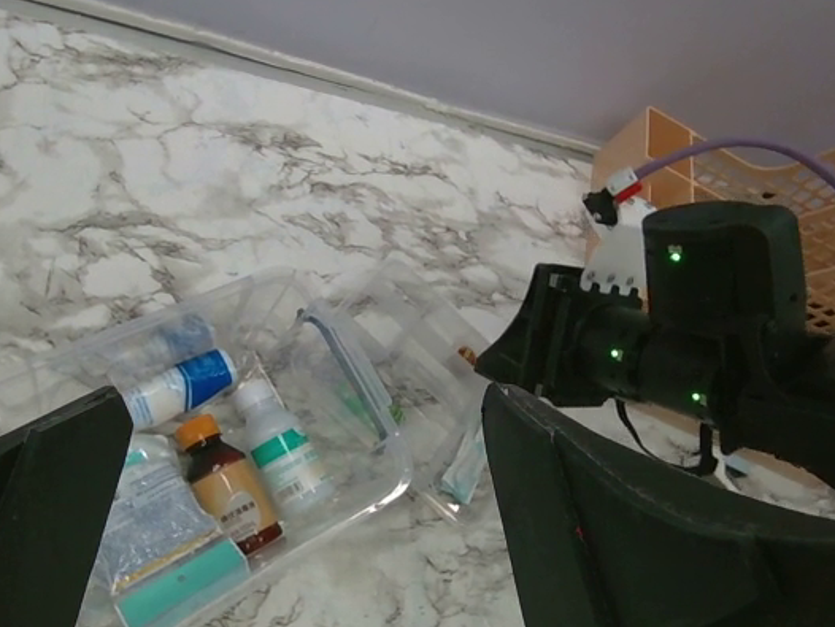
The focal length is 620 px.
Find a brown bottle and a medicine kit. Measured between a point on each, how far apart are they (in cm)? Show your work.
Brown bottle: pixel (224, 483), depth ≈ 41.5 cm
Medicine kit: pixel (277, 361), depth ≈ 51.3 cm
Difference across the image ≈ 8.0 cm
Depth difference = 51.3 - 41.5 = 9.8 cm
Distance = √(difference across the image² + depth difference²) = √(8.0² + 9.8²) = 12.7 cm
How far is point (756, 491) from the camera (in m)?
0.647
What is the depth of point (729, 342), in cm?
33.2
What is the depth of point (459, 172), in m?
0.677
